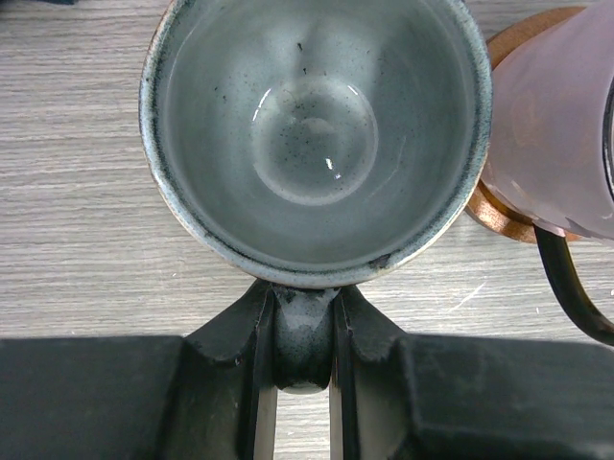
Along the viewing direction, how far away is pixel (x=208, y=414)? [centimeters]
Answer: Looks like 3.0 cm.
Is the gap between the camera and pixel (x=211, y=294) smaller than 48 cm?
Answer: Yes
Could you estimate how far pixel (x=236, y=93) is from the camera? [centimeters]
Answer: About 12.2 cm from the camera.
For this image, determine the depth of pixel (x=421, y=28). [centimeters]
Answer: Looks like 10.2 cm.
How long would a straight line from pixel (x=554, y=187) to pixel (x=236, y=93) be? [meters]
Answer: I'd say 0.107 m.
